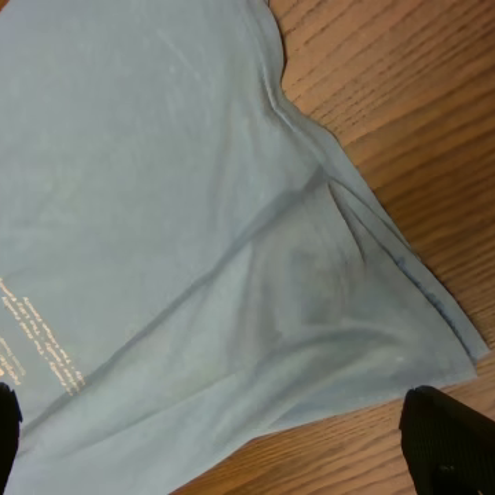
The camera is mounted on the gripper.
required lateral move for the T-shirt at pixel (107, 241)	left
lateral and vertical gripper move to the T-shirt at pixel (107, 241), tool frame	6.8 centimetres to the left, then 4.9 centimetres down
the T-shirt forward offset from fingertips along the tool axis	19.8 centimetres
